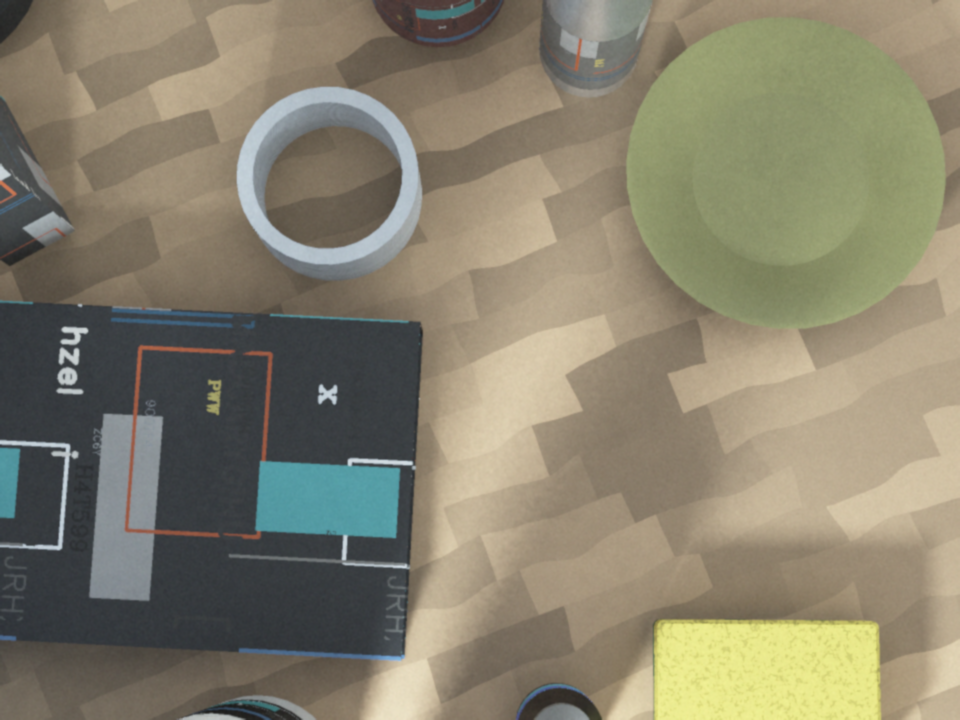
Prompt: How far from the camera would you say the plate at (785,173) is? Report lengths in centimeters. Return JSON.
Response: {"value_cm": 97.7}

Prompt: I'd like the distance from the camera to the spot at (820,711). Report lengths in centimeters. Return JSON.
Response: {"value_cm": 91.4}

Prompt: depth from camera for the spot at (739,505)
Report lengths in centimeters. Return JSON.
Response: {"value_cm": 95.8}

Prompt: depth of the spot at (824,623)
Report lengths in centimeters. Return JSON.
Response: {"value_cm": 92.0}

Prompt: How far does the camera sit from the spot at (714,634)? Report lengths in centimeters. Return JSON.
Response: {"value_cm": 91.9}

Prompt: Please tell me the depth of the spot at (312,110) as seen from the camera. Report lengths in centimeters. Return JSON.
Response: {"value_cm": 95.1}

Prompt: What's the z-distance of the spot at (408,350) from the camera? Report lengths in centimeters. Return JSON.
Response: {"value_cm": 93.7}

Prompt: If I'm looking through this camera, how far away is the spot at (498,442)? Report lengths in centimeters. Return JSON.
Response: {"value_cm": 96.4}

